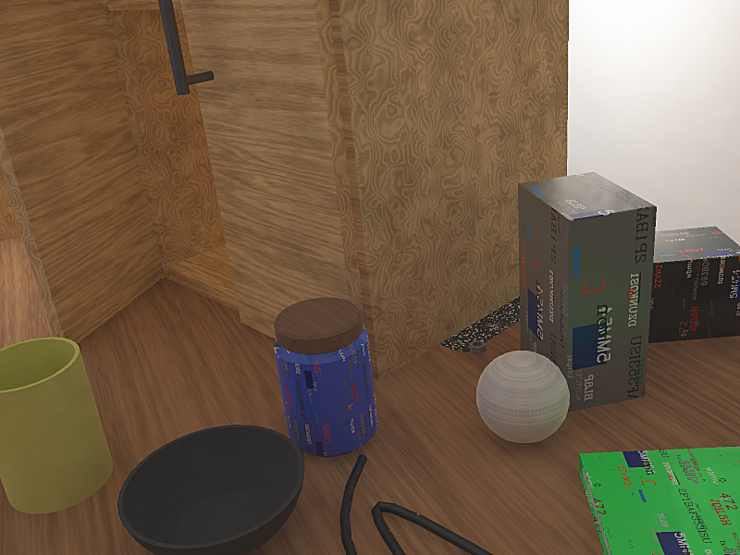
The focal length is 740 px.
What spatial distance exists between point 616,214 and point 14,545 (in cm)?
46.7

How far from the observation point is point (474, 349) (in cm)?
66.6

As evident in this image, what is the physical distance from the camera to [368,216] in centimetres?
58.8

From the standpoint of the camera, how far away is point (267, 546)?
1.564 feet

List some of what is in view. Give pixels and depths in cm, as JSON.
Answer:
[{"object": "ball", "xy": [523, 397], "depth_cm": 51.0}, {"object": "jar", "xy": [326, 376], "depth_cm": 51.9}, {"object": "mug", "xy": [49, 427], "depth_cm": 50.5}, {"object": "bowl", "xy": [213, 491], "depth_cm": 52.1}]

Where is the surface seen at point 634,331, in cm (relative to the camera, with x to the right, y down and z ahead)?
(19.8, 4.1, 55.8)

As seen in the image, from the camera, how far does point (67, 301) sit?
74.1 cm

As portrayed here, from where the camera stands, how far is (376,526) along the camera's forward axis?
18.79 inches

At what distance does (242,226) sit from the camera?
0.694 meters

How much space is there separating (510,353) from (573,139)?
0.995m

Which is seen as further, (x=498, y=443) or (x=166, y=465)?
(x=498, y=443)

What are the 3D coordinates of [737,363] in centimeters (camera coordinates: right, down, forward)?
(30.4, 7.1, 61.5)

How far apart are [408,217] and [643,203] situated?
18.7 cm

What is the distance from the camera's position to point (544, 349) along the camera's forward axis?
0.599 metres

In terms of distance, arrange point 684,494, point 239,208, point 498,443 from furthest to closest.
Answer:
point 239,208, point 498,443, point 684,494

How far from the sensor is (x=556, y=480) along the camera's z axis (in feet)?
1.662

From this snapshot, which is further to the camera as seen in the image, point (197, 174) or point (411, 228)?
point (197, 174)

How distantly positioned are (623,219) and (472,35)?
212 millimetres
